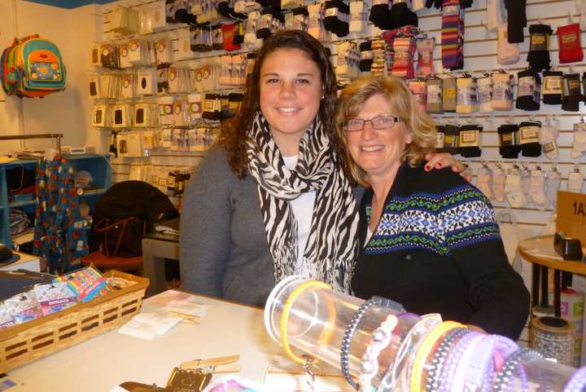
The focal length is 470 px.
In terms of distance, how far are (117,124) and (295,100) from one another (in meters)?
4.41

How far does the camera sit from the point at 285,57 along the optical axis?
175 centimetres

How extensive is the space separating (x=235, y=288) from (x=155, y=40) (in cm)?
432

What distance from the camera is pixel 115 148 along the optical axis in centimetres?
569

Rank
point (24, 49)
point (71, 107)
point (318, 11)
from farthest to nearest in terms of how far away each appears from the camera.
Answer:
point (71, 107), point (24, 49), point (318, 11)

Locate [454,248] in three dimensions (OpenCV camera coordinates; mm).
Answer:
(470, 152, 1380)

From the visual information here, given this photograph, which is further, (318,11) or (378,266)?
(318,11)

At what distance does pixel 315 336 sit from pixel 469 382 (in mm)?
202

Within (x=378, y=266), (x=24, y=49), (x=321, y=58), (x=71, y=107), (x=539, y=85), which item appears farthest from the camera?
(x=71, y=107)

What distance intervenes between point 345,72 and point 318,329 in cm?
344

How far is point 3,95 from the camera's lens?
17.3 ft

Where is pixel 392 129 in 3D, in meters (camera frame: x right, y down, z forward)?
(0.34, -0.22, 1.61)

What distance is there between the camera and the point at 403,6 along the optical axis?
11.5 feet

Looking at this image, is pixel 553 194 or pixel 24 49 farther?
pixel 24 49

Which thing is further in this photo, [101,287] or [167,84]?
[167,84]

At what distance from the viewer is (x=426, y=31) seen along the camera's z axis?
3727mm

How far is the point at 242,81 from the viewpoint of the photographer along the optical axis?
4.44 meters

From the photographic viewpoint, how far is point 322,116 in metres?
1.96

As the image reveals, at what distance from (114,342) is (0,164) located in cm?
388

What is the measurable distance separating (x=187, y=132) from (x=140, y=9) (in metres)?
1.62

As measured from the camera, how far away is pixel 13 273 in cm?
145

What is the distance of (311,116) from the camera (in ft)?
5.92

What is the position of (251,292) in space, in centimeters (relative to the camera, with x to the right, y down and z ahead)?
(-15, 35, 174)
